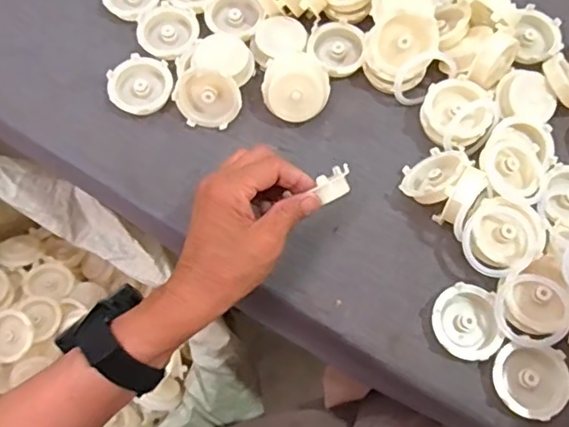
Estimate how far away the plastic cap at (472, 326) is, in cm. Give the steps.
Edges: (466, 283), (466, 360)
Actual size ≈ 6.2 cm
Size in the image = 360 - 283 = 77 px
Focal length ≈ 550 px
Distance = focal length × actual size / size in the image = 550 × 6.2 / 77 = 44.3 cm
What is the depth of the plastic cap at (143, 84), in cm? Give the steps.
Edges: (107, 84), (173, 84)
Actual size ≈ 6.2 cm
Size in the image = 173 - 107 = 66 px
Distance = focal length × actual size / size in the image = 550 × 6.2 / 66 = 51.7 cm
